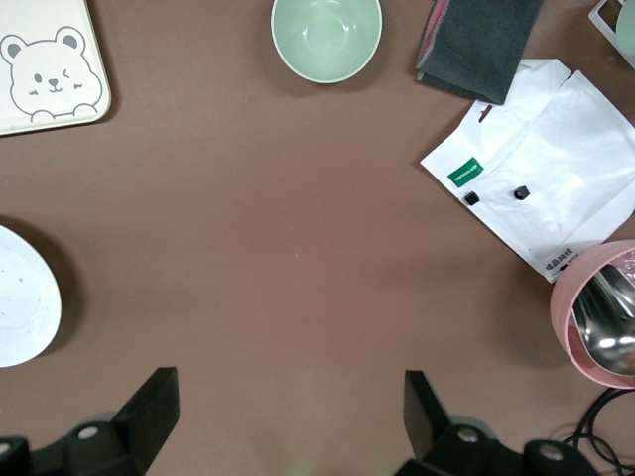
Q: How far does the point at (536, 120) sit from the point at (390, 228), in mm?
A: 231 mm
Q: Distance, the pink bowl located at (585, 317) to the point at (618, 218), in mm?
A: 143 mm
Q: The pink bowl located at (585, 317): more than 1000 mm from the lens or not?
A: no
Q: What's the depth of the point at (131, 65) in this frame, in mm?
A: 471 mm
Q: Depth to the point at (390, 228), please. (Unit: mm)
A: 530 mm
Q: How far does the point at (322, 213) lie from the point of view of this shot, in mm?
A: 524 mm
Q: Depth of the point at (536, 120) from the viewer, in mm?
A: 489 mm
